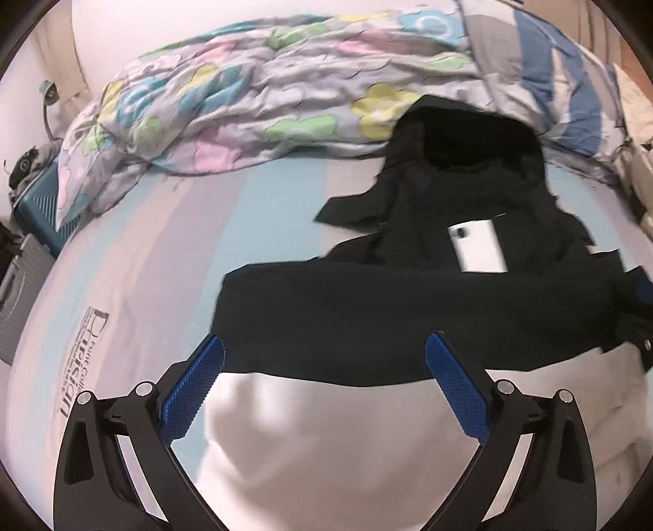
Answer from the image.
[INFO] estimated depth of the striped sheet near (171, 261): 32.3 centimeters
[INFO] the spot at (129, 233) depth: 40.1 centimeters
[INFO] closer: the crumpled flowered quilt near (244, 94) or the spot at (234, 464): the spot at (234, 464)
[INFO] measured depth of the spot at (393, 228): 25.7 centimeters
[INFO] the spot at (474, 166) depth value: 33.7 centimeters
